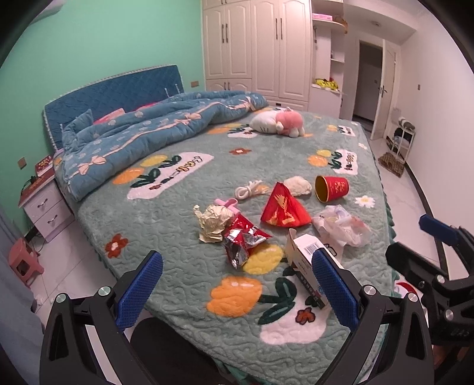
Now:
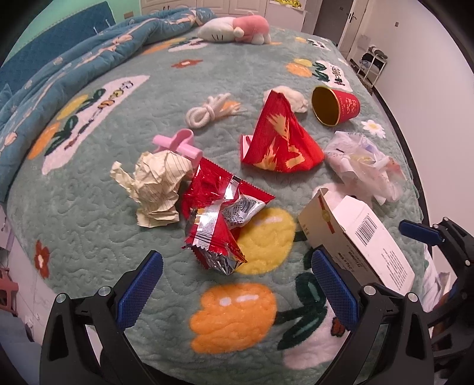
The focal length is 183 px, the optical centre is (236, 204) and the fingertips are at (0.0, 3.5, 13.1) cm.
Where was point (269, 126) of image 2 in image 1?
[274, 201]
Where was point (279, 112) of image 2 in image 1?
[280, 193]
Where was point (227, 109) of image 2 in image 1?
[259, 190]
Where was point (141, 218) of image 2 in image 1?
[201, 236]
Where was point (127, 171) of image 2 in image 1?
[200, 211]
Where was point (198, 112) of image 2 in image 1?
[242, 190]
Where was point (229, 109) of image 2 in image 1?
[261, 190]
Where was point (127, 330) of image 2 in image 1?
[168, 294]
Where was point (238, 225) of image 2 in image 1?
[249, 247]
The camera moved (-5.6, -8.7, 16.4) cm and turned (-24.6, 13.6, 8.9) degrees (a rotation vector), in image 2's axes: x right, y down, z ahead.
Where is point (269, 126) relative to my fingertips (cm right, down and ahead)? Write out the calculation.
In image 1: (274, 201)
Lens distortion: small
With the camera's turn undone = (274, 201) rotated by (24.6, -13.6, -8.9) degrees = (224, 114)
Shift in x = 224 - 269 = -45 px
Pixels from centre = 224 - 236 = -12 px
Depth = (focal length · move right - pixels from centre · move ahead) / shift = (183 · (-5.6) - (-12) · 16.4) / (-45) = (-1024.8 - (-196.8)) / (-45) = -828 / (-45) = 18.4 cm
Right of the camera ≈ 3.6 cm
Down from the camera ≈ -8.4 cm
From the fingertips = (right, down, depth) - fingertips = (3.6, -8.4, 18.4) - (0.0, 3.5, 13.1) = (3.6, -11.9, 5.3) cm
Between the fingers? no
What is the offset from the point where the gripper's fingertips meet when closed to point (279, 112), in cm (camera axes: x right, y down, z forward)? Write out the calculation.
In image 1: (280, 193)
Lens distortion: large, but it mostly cancels out here
With the camera's turn undone = (280, 193) rotated by (24.6, -13.6, -8.9) degrees = (229, 104)
Shift in x = 229 - 279 = -50 px
Pixels from centre = 229 - 236 = -7 px
Depth = (focal length · move right - pixels from centre · move ahead) / shift = (183 · (-5.6) - (-7) · 16.4) / (-50) = (-1024.8 - (-114.8)) / (-50) = -910 / (-50) = 18.2 cm
Right of the camera ≈ 4.8 cm
Down from the camera ≈ -10.3 cm
From the fingertips = (right, down, depth) - fingertips = (4.8, -10.3, 18.2) - (0.0, 3.5, 13.1) = (4.8, -13.8, 5.1) cm
Between the fingers? no
